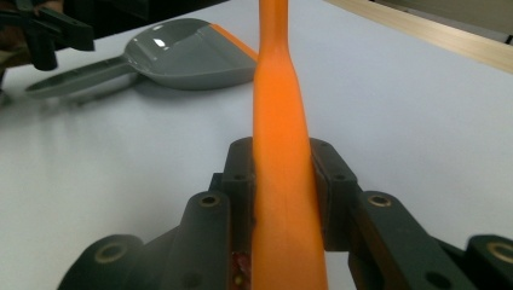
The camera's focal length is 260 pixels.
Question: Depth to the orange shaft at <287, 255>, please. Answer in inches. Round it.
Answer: The camera is 3 in from the orange shaft at <287, 255>.

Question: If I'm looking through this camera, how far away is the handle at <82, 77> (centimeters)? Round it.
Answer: I'd say 28 cm.

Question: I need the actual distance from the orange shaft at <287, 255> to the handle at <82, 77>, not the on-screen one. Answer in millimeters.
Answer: roughly 300 mm

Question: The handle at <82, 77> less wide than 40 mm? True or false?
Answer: True

